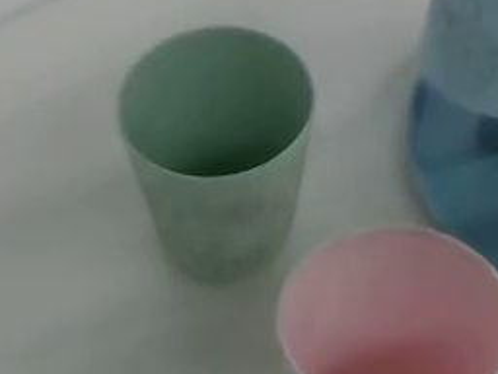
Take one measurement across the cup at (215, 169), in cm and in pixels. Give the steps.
Real size ≈ 10.8 cm
Edges: (215, 28), (215, 281)
Apparent size = 281 - 28 = 253 px
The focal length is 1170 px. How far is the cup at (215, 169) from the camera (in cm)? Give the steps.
Depth = focal length · real size / apparent size = 1170 · 10.8 / 253 = 49.9 cm
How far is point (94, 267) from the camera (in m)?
0.54
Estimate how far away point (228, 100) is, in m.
0.51
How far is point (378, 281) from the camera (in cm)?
43.9
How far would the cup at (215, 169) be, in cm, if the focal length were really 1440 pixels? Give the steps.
Depth = focal length · real size / apparent size = 1440 · 10.8 / 253 = 61.5 cm
